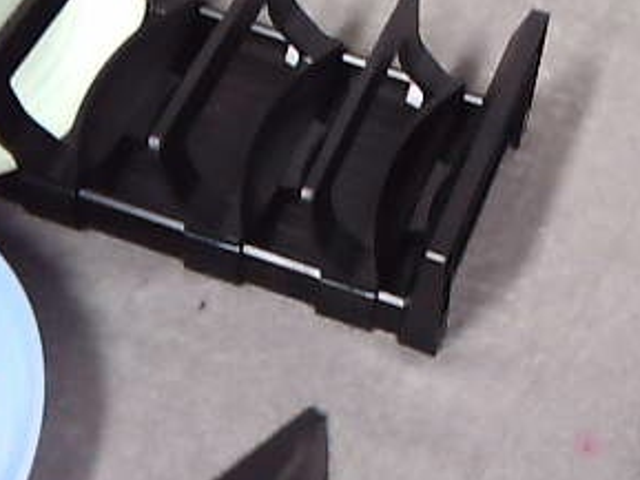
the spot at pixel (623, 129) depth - 43.5 centimetres.
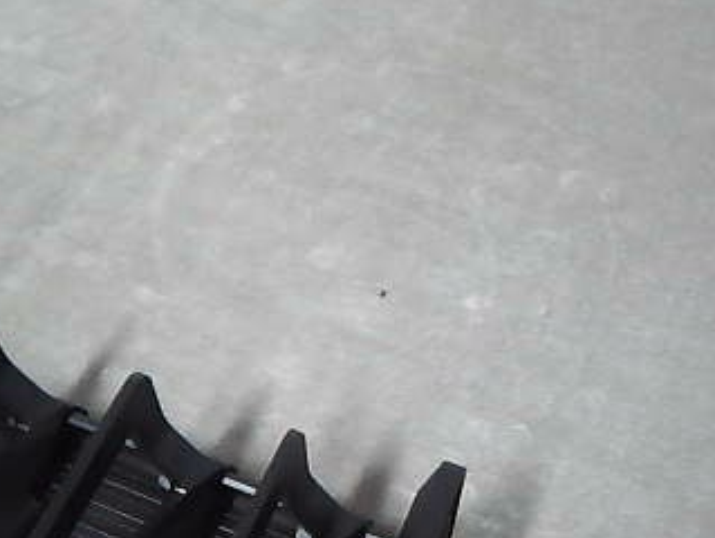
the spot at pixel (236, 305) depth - 43.8 centimetres.
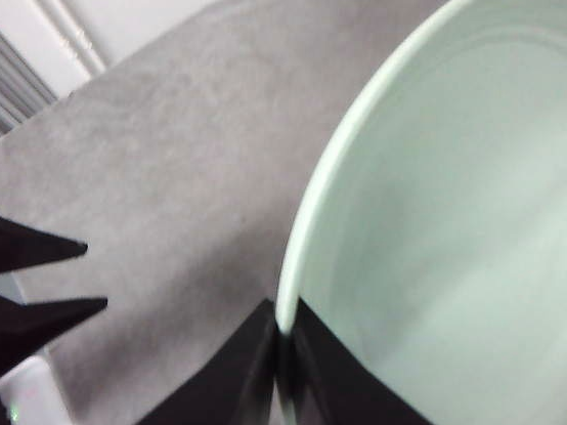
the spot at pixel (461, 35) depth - 12.4 centimetres.
